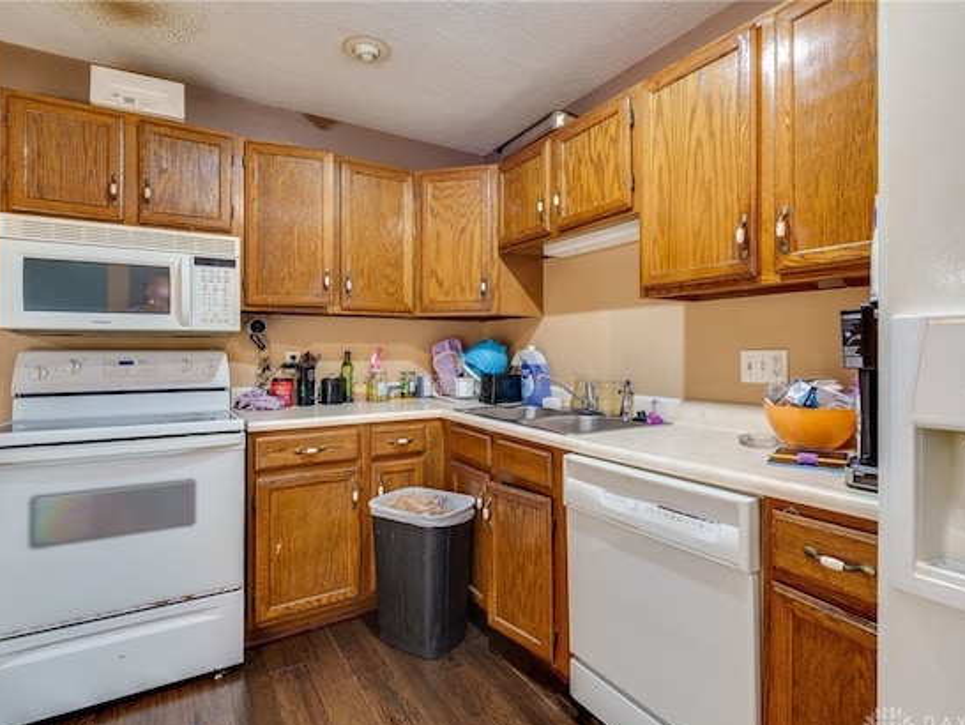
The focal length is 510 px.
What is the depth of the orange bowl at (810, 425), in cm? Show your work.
Edge pixels: (766, 419), (857, 426)
Actual size ~ 24.2 cm
Apparent size = sqrt((857 - 766)**2 + (426 - 419)**2) = 91 px
Depth = focal length * actual size / apparent size = 510 * 24.2 / 91 = 135.6 cm
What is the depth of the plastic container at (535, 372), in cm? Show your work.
Edge pixels: (534, 345), (537, 406)
Actual size ~ 31.9 cm
Apparent size = sqrt((537 - 534)**2 + (406 - 345)**2) = 61 px
Depth = focal length * actual size / apparent size = 510 * 31.9 / 61 = 266.7 cm
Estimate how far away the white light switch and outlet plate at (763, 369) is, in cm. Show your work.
Edge pixels: (739, 366), (788, 366)
Actual size ~ 16.7 cm
Apparent size = 788 - 739 = 49 px
Depth = focal length * actual size / apparent size = 510 * 16.7 / 49 = 173.8 cm
